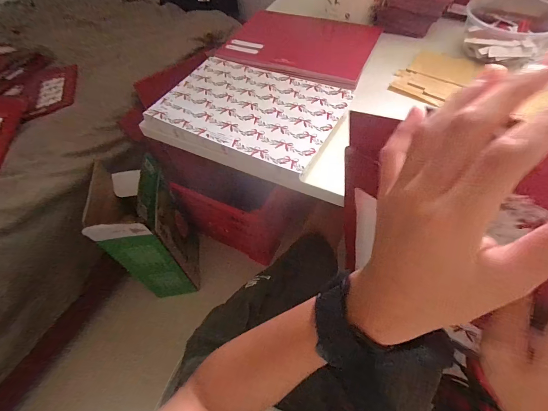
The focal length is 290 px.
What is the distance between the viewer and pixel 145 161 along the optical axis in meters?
0.623

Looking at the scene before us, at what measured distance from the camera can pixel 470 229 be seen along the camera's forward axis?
0.121m

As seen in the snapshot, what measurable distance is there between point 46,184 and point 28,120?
0.649ft

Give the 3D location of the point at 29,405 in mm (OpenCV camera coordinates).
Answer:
(-607, 496, 714)

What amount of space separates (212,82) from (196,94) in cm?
3.8

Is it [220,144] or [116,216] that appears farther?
[116,216]

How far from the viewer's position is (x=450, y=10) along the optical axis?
543mm

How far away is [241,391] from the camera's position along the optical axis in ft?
0.723

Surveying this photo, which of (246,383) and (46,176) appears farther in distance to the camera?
(46,176)

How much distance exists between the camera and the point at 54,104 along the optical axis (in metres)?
0.700

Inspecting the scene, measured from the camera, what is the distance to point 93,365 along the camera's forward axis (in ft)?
2.777

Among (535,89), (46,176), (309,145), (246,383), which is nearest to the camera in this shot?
(535,89)

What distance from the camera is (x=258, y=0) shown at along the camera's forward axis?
938 millimetres

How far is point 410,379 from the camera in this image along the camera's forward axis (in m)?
0.358

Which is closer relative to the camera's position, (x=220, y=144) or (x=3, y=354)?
(x=220, y=144)

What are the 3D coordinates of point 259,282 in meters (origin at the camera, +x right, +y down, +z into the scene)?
(-0.026, 0.131, 0.493)

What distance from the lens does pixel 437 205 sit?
12.7cm

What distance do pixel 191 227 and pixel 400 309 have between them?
773 millimetres

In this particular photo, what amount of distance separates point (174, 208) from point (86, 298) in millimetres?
330

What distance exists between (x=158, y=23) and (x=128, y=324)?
1.021 meters

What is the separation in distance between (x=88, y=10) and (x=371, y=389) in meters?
1.288

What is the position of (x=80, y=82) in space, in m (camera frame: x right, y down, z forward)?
(-0.522, -0.332, 0.775)

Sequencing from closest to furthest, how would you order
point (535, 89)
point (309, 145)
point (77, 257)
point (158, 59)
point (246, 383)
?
point (535, 89) < point (246, 383) < point (309, 145) < point (77, 257) < point (158, 59)
